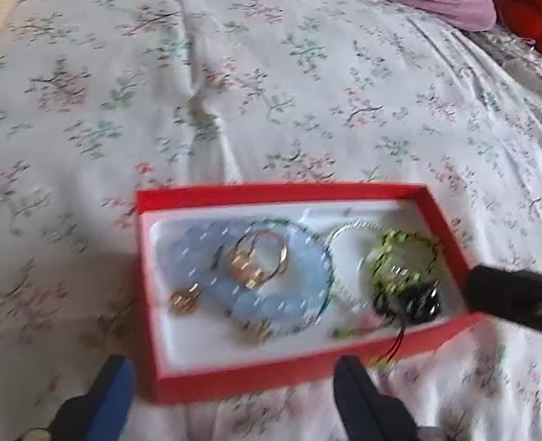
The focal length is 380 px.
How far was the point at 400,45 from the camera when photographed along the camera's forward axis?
16.27 inches

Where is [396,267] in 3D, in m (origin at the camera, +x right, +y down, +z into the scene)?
(0.073, 0.026, 0.214)

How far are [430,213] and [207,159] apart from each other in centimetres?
15.5

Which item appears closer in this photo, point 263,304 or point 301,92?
point 263,304

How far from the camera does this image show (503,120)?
1.392ft

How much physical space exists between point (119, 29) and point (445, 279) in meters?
0.336

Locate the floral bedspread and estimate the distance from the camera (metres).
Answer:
(247, 78), 0.318 metres

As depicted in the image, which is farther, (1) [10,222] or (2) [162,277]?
(1) [10,222]

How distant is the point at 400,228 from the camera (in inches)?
9.08

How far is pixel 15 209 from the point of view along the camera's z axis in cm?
20.8

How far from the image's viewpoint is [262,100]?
0.316 m

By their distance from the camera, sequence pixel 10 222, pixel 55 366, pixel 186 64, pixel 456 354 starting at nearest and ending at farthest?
pixel 55 366
pixel 10 222
pixel 456 354
pixel 186 64

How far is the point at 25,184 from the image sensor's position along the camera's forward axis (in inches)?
8.62

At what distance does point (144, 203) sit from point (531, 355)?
0.292m

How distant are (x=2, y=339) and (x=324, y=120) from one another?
29.5 centimetres

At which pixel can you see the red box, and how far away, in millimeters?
(313, 365), 166 millimeters

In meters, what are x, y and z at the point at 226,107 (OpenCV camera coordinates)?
(-0.034, -0.092, 0.301)

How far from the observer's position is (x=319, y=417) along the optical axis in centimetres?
18.5

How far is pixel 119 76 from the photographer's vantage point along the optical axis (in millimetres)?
291
